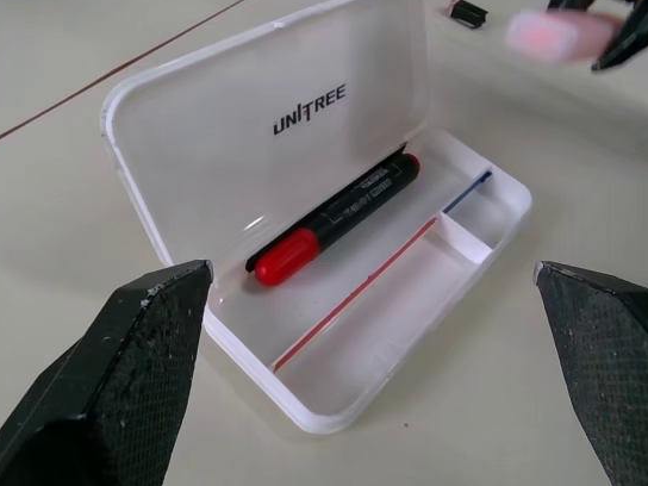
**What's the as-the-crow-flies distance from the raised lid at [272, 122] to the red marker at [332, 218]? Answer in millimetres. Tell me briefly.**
Estimated: 56 mm.

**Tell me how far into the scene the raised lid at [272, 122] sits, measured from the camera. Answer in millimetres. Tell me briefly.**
Close to 218 mm.

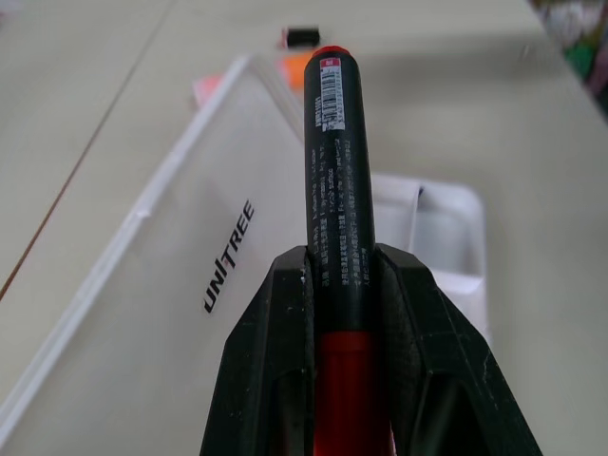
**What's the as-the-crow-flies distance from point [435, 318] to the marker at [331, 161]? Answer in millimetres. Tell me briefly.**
Estimated: 49 mm.

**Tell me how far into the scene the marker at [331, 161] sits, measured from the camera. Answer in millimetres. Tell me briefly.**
Close to 97 mm.

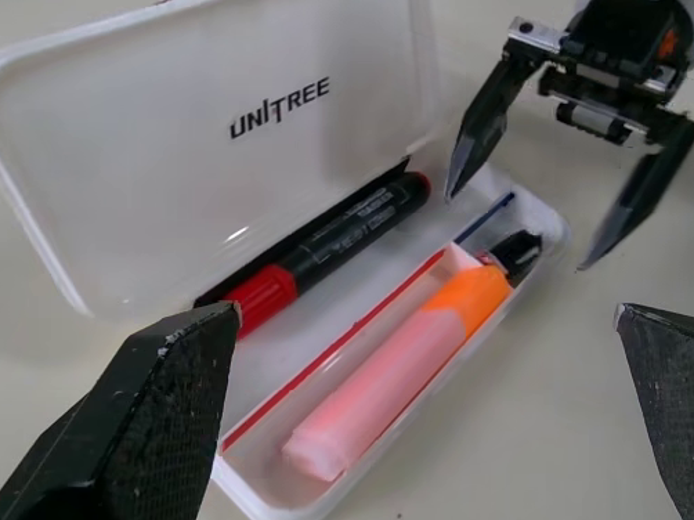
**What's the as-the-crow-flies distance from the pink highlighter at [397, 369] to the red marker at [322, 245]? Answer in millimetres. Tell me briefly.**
Estimated: 61 mm.

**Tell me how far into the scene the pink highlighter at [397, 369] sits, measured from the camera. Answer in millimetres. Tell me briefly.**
Close to 187 mm.

